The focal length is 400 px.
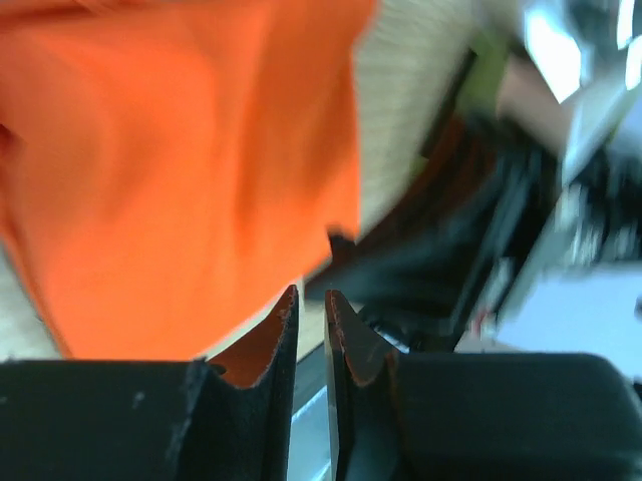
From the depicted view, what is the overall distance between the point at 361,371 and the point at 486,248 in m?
0.129

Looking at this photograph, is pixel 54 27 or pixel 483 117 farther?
pixel 483 117

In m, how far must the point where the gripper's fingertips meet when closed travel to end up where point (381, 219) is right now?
0.069

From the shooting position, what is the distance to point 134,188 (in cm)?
16.8

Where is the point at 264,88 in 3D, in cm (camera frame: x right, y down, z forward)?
(-3.1, -8.3, 21.0)

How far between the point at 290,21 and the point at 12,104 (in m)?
0.132

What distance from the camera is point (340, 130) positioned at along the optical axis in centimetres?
26.8

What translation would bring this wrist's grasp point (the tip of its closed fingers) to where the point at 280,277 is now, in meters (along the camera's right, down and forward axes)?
(-0.026, 0.006, 0.127)

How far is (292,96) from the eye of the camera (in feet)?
0.743

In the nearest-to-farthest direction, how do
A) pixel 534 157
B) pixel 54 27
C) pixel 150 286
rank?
pixel 54 27 → pixel 534 157 → pixel 150 286

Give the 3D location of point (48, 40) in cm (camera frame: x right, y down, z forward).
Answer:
(-8.7, -6.4, 12.4)

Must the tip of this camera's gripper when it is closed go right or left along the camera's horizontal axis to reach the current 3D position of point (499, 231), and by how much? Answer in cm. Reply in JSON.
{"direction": "right", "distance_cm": 8.0}

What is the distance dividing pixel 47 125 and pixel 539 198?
0.189 metres

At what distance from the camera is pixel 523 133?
6.46 inches

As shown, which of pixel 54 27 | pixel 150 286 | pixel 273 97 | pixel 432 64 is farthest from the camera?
pixel 432 64

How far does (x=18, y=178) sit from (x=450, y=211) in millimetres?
167

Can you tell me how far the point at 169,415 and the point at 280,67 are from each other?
21.1 cm

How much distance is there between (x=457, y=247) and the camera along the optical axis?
0.186 meters

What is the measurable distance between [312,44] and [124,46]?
109 millimetres

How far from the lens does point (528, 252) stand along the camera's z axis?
6.79 inches

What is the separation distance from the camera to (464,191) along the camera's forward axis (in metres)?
0.169

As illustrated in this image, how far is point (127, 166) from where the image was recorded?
162mm

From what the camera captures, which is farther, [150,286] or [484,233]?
[150,286]

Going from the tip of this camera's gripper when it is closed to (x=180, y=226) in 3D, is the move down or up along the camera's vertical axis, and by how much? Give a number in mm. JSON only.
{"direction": "up", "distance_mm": 26}

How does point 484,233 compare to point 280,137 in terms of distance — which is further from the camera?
point 280,137

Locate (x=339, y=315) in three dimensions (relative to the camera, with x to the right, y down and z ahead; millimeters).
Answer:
(5, 20, 108)

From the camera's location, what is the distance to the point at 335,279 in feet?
0.662
